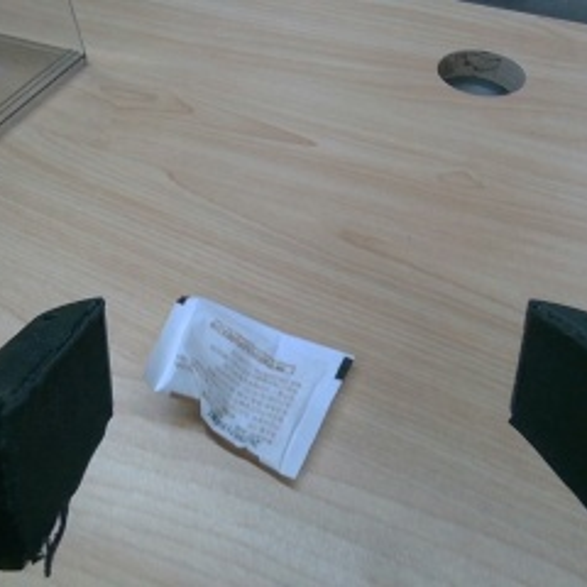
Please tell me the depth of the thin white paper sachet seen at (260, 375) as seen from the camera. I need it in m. 0.190 m.
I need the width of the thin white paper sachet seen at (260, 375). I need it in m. 0.042 m.
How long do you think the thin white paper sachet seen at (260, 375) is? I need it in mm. 61 mm.
